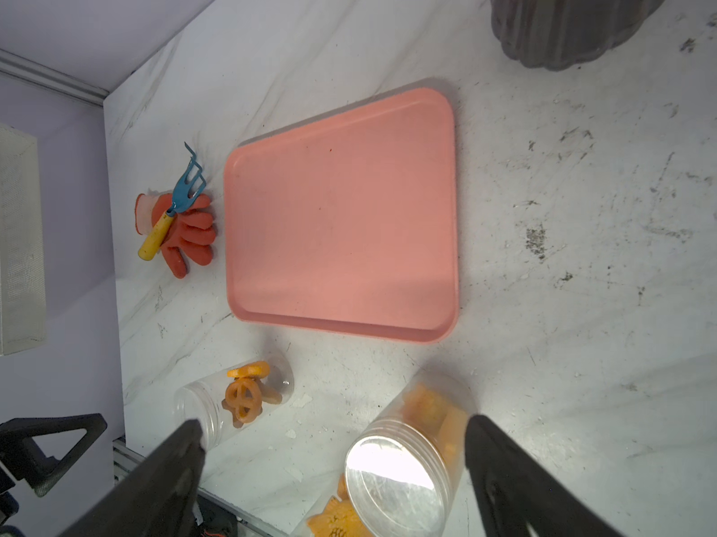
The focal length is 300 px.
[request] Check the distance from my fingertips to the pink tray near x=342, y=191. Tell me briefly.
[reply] About 269 millimeters straight-line.
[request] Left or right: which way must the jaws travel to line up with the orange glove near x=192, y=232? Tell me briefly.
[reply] Left.
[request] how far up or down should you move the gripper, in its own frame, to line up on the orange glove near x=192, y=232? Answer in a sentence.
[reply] You'd move 80 millimeters down.
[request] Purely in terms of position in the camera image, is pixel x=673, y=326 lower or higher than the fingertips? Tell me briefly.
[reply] Pixel x=673, y=326 is higher in the camera image.
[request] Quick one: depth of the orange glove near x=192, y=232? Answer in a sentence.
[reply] I'd say 463 millimeters.
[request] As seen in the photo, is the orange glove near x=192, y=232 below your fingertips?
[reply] No.
